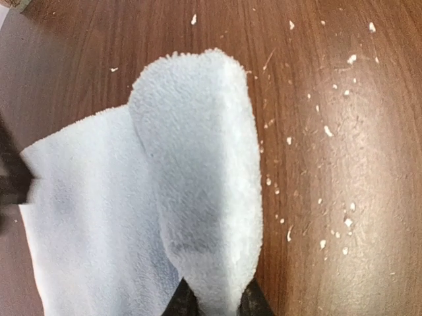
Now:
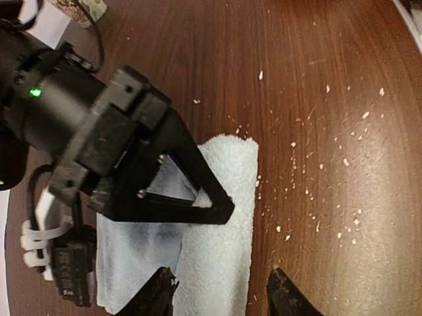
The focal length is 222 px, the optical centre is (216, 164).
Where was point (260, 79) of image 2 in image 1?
[193, 24]
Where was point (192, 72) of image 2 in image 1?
[111, 34]
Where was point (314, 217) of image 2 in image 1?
[282, 220]
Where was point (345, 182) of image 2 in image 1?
[329, 162]
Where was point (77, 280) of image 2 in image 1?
moved
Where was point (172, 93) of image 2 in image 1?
[89, 66]
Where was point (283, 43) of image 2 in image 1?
out of view
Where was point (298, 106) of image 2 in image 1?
[247, 53]
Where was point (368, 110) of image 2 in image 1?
[355, 51]
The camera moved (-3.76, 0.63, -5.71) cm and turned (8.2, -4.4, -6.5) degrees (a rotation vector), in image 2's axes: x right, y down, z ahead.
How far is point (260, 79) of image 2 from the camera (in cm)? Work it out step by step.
Match in image 1: (193, 24)
Lens distortion: too large to triangulate
Depth ≈ 19.7 cm
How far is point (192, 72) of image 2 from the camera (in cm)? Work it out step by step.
Match in image 1: (111, 34)
Lens distortion: too large to triangulate
Depth ≈ 22.7 cm
